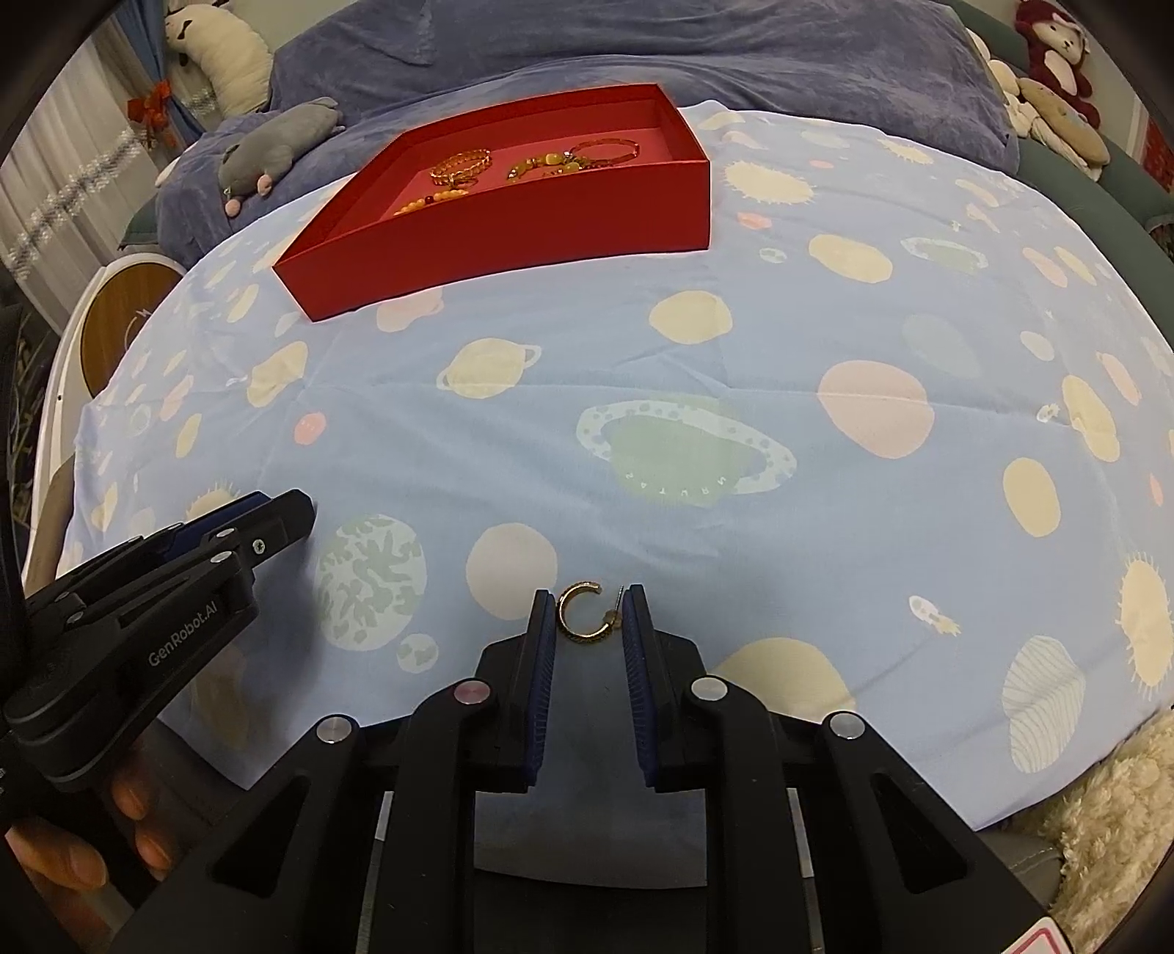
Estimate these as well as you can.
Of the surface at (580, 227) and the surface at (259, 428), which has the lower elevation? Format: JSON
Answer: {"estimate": "surface at (259, 428)"}
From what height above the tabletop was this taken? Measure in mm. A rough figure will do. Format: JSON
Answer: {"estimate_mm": 127}
